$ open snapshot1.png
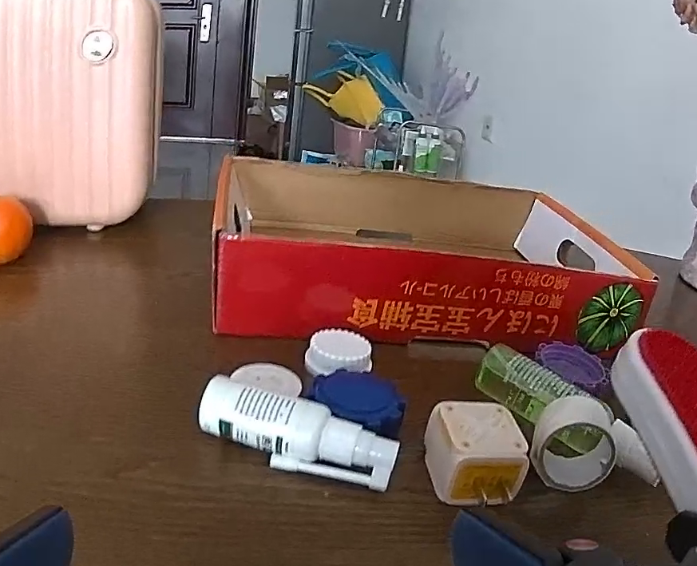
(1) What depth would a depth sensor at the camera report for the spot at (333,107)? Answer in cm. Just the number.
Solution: 275.5
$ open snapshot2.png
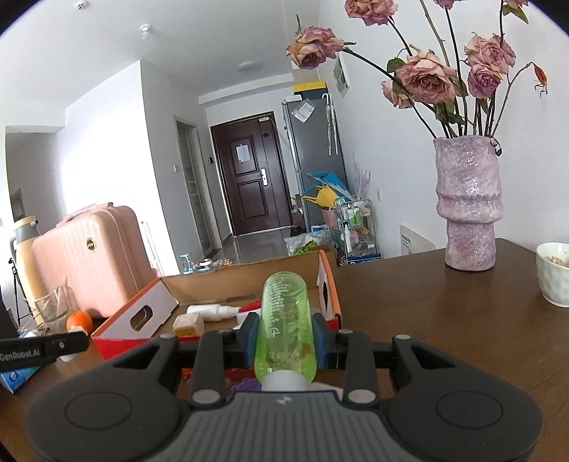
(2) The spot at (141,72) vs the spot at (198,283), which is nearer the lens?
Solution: spot at (198,283)
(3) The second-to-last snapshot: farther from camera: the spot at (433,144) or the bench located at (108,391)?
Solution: spot at (433,144)
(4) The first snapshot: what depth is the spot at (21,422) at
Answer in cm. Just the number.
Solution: 26.7
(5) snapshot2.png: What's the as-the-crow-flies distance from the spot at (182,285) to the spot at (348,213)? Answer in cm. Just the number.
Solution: 150.5
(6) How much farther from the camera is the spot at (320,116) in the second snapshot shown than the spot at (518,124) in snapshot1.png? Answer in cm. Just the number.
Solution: 87.3
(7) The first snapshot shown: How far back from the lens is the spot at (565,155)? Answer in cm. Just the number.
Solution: 147.6
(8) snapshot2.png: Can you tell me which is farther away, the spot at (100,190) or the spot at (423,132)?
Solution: spot at (100,190)
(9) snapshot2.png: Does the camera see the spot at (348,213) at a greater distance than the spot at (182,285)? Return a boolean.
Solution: True
